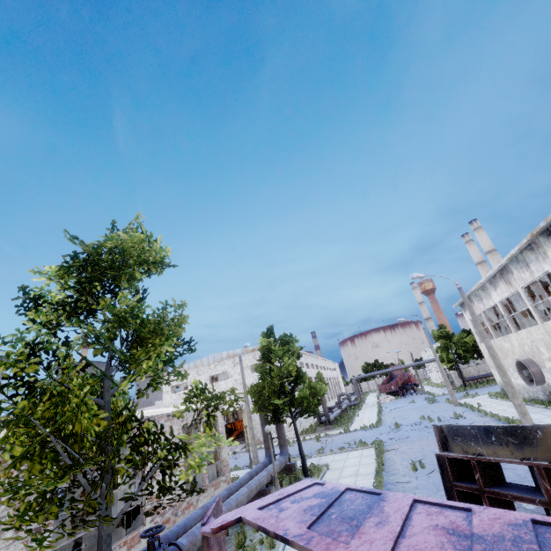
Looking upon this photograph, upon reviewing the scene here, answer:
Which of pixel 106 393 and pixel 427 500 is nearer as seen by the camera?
pixel 427 500

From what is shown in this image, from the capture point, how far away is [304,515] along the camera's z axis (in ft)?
11.4

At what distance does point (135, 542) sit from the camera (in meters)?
10.4

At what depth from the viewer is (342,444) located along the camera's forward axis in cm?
2348

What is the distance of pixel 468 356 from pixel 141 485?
162 feet

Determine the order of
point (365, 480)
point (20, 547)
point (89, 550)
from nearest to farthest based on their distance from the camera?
point (20, 547) → point (89, 550) → point (365, 480)

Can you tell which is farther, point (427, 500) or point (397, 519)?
point (427, 500)

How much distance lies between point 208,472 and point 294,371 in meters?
7.84

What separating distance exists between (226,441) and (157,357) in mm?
2334

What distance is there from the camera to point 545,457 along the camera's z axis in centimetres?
596

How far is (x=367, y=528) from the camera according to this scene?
2837mm

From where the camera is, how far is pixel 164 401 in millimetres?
40590

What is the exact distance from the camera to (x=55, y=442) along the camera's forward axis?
4.49m

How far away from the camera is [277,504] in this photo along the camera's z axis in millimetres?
4126

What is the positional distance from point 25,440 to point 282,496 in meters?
4.42

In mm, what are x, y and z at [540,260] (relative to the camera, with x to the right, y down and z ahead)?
(15718, -802, 16776)

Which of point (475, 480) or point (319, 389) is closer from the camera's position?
point (475, 480)

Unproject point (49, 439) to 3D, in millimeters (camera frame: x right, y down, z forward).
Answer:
(-3976, 2904, 4917)

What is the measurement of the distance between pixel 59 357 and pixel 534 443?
1085cm

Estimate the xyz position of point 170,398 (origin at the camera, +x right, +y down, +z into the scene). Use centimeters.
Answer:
(-1522, 1785, 4044)

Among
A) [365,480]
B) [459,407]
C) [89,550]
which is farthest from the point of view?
[459,407]

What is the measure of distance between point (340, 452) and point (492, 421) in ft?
35.9

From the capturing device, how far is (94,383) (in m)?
6.84
